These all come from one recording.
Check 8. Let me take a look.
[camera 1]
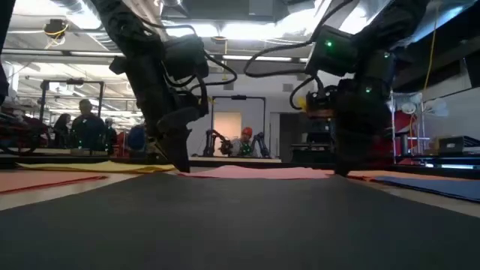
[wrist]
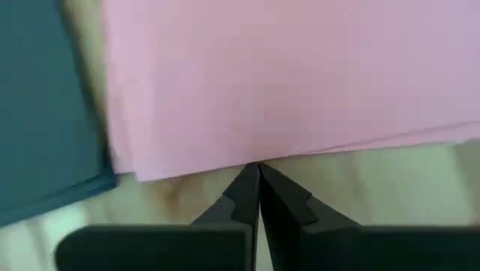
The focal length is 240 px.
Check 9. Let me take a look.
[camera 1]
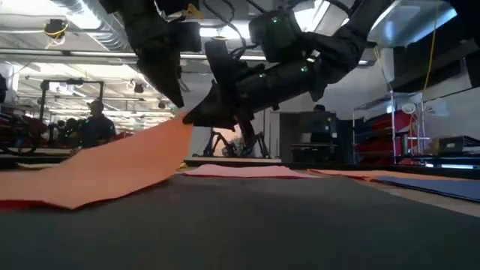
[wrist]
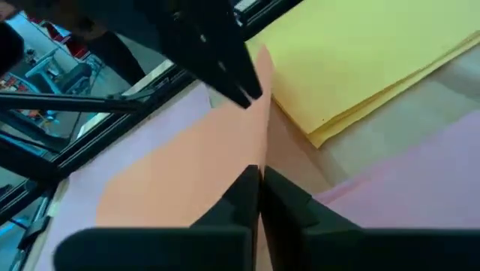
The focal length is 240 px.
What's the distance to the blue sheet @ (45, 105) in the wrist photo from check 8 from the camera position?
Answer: 11.4 cm.
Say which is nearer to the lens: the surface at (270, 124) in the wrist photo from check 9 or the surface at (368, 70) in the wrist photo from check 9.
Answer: The surface at (368, 70) in the wrist photo from check 9 is the nearer one.
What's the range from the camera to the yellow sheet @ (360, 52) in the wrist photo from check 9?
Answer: Looks like 25.4 cm.
